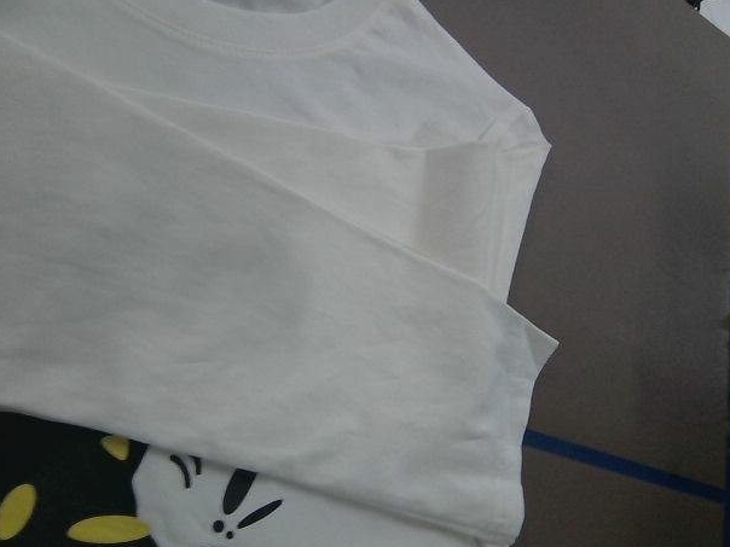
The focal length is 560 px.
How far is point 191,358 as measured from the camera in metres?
0.242

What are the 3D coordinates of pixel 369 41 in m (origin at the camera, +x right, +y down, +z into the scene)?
(0.002, -0.133, 0.322)

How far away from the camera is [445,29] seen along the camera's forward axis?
0.350 metres

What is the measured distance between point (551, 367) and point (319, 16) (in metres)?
0.243

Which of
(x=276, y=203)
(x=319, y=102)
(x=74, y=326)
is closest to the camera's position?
(x=74, y=326)

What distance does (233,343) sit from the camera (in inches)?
9.90

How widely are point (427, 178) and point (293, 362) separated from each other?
0.438 feet

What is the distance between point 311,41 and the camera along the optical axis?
304 mm

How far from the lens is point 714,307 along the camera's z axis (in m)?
0.419

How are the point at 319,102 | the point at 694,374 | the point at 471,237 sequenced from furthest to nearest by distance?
the point at 694,374, the point at 471,237, the point at 319,102

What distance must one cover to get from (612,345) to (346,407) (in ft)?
0.635

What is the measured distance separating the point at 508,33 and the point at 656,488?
0.313 m

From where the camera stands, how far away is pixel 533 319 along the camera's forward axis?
13.31 inches

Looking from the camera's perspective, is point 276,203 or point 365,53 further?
point 365,53

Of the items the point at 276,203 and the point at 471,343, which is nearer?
the point at 276,203

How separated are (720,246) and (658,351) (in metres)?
0.123

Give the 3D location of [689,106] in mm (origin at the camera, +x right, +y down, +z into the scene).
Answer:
(265, -136, 454)

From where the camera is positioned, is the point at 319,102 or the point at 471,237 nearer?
the point at 319,102

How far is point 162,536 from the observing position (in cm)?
22.3

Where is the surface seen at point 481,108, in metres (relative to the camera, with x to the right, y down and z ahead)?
(0.073, -0.104, 0.352)

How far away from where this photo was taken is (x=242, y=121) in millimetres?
277

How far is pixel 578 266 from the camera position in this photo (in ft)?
1.191

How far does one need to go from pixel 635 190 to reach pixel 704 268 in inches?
3.39
